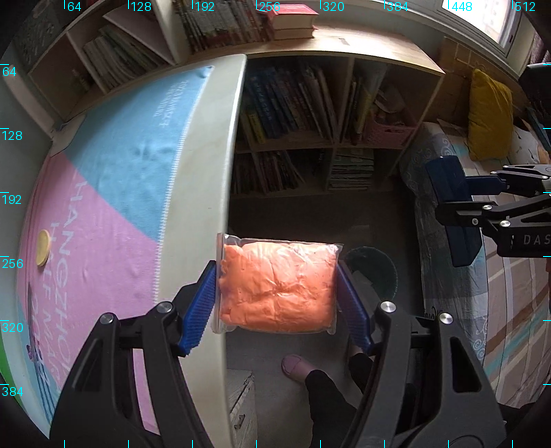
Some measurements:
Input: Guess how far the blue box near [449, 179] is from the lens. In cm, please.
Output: 12.1 centimetres
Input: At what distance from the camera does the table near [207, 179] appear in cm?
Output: 23.4 centimetres
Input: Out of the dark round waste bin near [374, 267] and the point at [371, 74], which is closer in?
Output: The point at [371, 74]
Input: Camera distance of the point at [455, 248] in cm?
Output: 12.2 centimetres
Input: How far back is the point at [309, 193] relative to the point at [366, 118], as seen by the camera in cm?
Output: 47.2 centimetres
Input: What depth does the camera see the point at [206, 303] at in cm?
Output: 8.7 centimetres
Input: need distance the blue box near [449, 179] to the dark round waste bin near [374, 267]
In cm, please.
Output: 68.7 centimetres
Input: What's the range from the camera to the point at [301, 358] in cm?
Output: 76.0 centimetres
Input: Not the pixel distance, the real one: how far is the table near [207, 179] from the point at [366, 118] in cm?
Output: 57.3 centimetres
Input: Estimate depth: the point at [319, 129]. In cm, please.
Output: 67.1 centimetres
